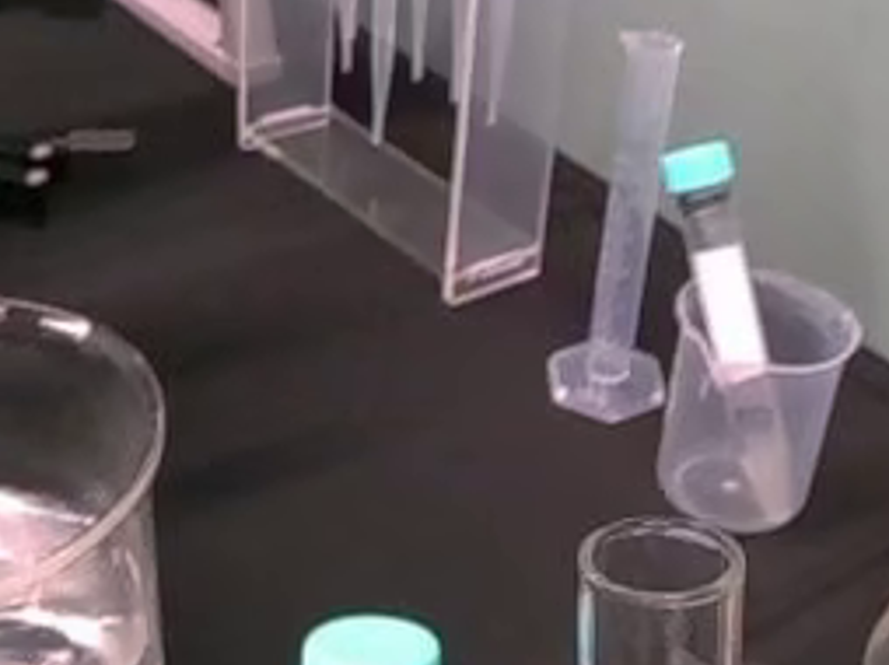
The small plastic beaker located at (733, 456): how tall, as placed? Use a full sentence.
The small plastic beaker located at (733, 456) rises 64 mm from the work surface.
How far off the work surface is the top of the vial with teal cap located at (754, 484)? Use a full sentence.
The top of the vial with teal cap located at (754, 484) is 105 mm above the work surface.
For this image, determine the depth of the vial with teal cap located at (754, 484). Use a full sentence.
The z-distance from the camera to the vial with teal cap located at (754, 484) is 425 mm.
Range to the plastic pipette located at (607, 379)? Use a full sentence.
In this image, the depth of the plastic pipette located at (607, 379) is roughly 487 mm.
